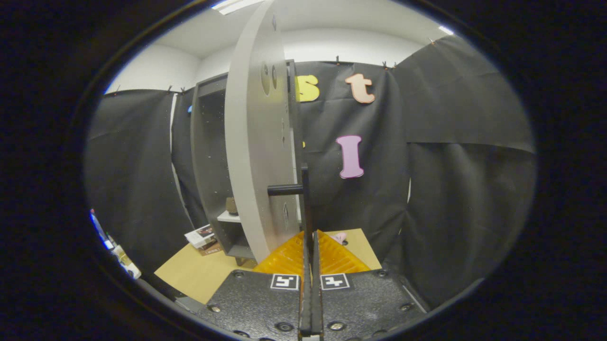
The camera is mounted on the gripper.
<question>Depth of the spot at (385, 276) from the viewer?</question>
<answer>0.061 metres</answer>
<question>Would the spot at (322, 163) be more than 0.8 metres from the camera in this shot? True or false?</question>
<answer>false</answer>
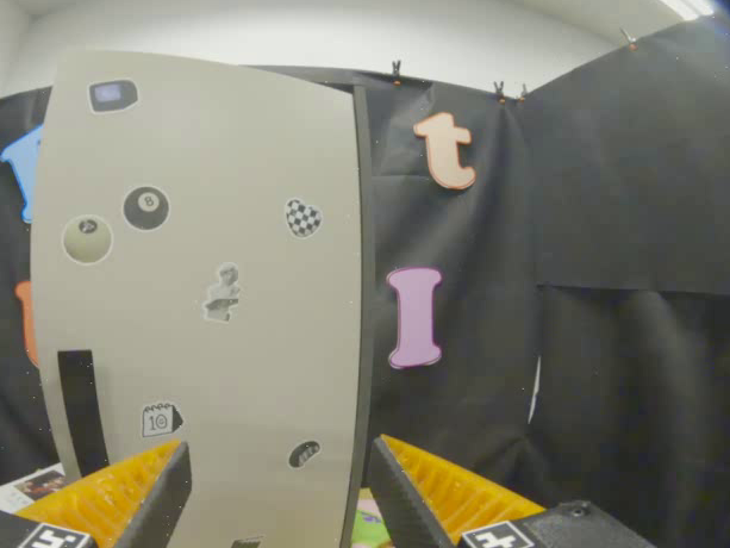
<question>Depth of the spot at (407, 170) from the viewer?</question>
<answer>1.151 metres</answer>
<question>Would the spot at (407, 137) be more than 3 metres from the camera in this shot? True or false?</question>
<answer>false</answer>
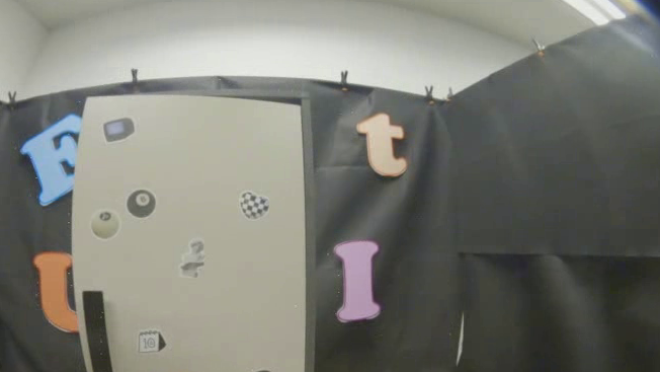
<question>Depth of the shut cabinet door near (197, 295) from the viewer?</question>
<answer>0.459 metres</answer>
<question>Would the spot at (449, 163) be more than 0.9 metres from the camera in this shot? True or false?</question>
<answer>true</answer>
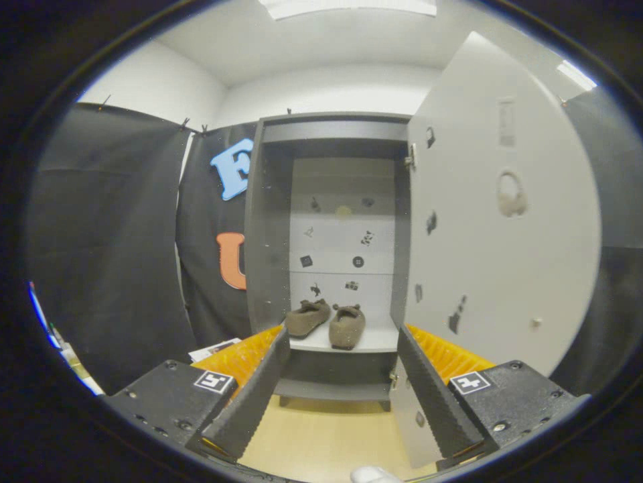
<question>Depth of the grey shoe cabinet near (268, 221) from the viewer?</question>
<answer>0.570 metres</answer>
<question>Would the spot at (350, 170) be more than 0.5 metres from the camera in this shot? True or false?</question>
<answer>true</answer>
